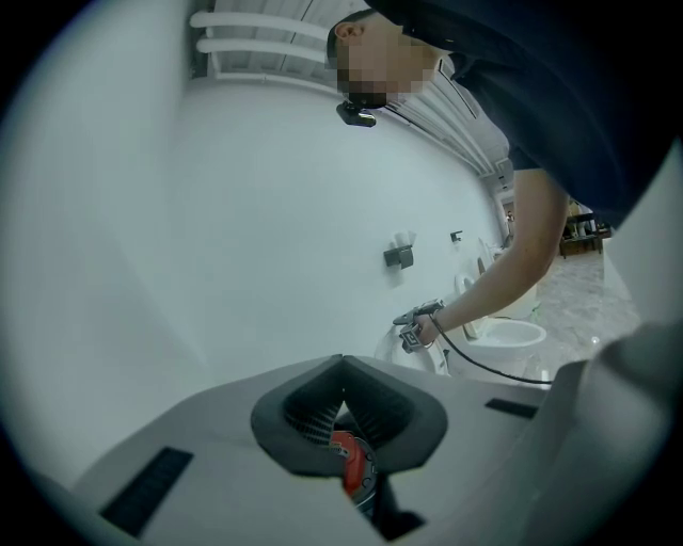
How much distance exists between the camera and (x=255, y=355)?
0.574 m

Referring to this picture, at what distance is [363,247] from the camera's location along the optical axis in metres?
0.910

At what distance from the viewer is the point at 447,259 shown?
1440 mm

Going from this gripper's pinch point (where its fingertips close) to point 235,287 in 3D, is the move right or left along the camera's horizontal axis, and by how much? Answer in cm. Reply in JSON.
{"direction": "left", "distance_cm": 42.4}

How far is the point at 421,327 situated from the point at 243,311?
24.70 inches

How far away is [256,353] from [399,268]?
96.5cm

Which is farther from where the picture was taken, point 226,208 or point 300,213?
point 300,213

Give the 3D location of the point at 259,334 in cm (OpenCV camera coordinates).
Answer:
(-33.0, 23.9, 59.5)

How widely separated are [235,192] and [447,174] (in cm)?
251.3

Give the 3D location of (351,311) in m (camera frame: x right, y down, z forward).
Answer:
(0.059, 0.190, 0.830)

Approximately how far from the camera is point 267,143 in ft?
2.193

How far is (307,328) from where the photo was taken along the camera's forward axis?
2.305ft

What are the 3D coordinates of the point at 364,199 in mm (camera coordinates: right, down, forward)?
(152, -485, 951)

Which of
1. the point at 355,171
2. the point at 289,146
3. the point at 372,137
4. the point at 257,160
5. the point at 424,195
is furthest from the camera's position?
the point at 424,195

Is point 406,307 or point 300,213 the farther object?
point 406,307

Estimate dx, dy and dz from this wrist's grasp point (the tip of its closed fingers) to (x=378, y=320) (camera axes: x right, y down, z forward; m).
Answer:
(0.217, 0.211, 0.808)

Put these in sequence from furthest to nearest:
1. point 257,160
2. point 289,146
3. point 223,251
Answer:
point 289,146 → point 257,160 → point 223,251

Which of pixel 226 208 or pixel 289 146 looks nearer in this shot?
pixel 226 208

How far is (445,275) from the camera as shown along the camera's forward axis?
1.382 meters

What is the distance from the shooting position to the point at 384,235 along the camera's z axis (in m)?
1.008

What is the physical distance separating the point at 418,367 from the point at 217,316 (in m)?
0.831

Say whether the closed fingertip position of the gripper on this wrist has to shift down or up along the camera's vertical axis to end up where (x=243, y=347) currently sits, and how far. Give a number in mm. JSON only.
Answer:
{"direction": "down", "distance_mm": 232}

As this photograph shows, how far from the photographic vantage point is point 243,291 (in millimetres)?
583

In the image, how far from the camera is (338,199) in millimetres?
855

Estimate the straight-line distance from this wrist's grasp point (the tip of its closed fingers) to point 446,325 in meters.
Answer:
0.348

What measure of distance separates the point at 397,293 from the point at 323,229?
62.5 cm

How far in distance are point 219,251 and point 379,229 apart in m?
0.879
